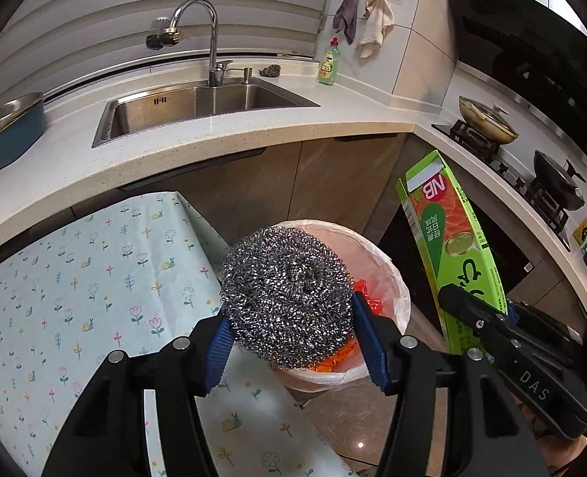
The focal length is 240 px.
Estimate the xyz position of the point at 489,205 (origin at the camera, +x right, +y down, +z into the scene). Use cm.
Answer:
(65.7, -10.7, 59.3)

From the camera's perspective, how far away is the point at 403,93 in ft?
2.517

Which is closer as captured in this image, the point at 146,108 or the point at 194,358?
the point at 194,358

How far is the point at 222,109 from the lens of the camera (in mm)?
745

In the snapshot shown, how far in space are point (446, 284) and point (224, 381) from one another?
0.204 m

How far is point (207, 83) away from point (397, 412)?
3.054ft

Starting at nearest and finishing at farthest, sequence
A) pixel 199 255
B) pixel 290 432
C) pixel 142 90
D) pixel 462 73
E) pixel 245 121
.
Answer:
1. pixel 290 432
2. pixel 199 255
3. pixel 245 121
4. pixel 142 90
5. pixel 462 73

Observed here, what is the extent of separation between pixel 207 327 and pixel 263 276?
31mm

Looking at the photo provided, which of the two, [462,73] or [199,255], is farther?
[462,73]

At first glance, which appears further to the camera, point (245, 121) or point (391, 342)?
point (245, 121)

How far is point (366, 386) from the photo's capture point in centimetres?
82.3

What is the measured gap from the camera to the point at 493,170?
60.3 centimetres

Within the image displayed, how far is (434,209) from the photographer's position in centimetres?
14.8

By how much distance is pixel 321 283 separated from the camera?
11.0cm

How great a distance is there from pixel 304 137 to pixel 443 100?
3.630ft

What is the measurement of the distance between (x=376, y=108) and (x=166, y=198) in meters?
0.724

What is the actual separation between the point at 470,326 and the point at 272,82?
907 millimetres

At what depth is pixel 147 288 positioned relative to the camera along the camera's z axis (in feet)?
0.778

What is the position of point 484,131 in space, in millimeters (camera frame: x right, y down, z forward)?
(768, -425, 650)

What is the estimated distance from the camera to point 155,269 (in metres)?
0.257

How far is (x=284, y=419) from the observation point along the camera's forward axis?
172 millimetres

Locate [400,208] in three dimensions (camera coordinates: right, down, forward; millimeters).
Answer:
(453, -124, 931)

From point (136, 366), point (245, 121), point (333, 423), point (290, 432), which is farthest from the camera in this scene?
point (333, 423)
